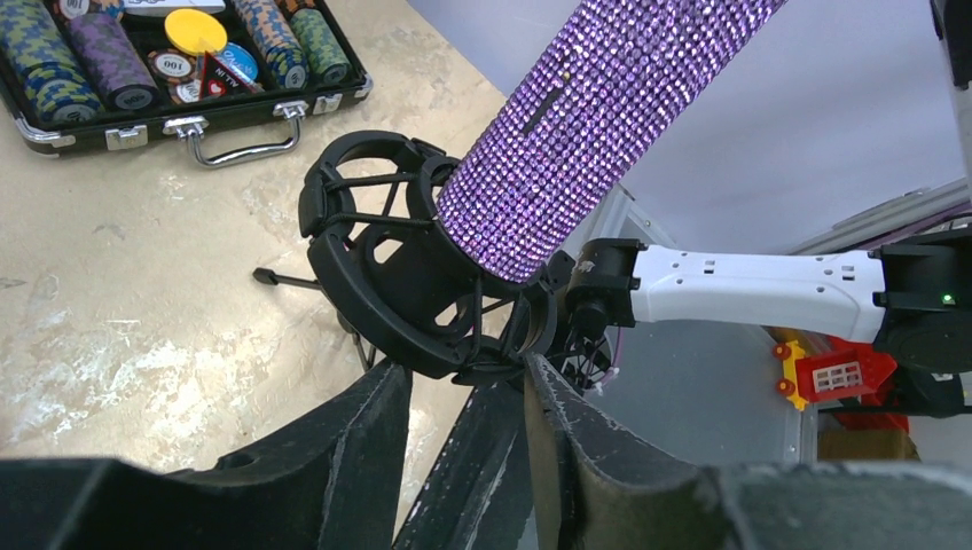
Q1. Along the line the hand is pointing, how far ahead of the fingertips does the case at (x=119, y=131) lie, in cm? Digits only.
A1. 26.1

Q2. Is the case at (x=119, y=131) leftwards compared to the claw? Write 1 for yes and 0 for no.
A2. 1

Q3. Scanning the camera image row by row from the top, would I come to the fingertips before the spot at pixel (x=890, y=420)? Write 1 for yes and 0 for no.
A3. 1

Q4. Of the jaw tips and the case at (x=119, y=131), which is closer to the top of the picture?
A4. the case at (x=119, y=131)

